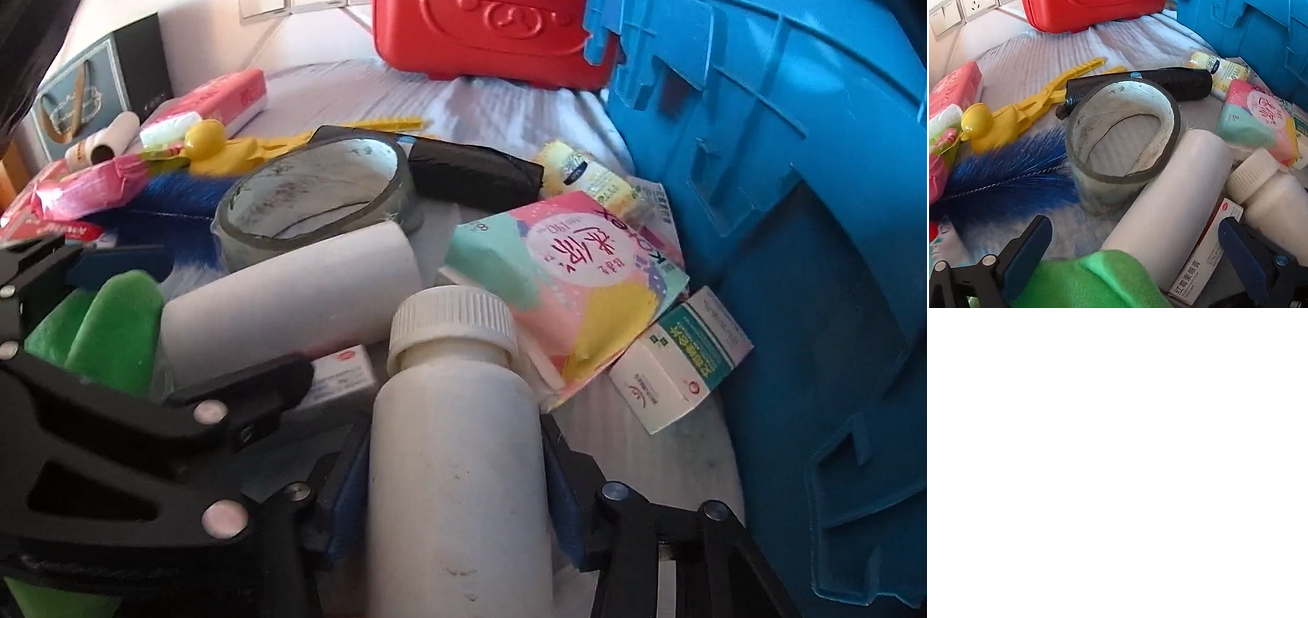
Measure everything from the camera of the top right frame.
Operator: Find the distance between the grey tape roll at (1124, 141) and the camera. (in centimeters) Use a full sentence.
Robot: The picture puts the grey tape roll at (1124, 141) at a depth of 17.6 centimeters.
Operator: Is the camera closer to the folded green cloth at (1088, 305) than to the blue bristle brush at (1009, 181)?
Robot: Yes
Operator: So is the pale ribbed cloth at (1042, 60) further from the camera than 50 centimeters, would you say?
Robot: No
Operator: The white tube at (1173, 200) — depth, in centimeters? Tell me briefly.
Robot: The white tube at (1173, 200) sits 10.0 centimeters from the camera.
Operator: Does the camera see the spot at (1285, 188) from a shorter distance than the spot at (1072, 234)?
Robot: Yes
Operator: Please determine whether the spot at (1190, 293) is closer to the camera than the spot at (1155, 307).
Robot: No
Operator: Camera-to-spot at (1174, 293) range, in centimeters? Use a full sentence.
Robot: Along the camera's viewing axis, the spot at (1174, 293) is 8.7 centimeters out.
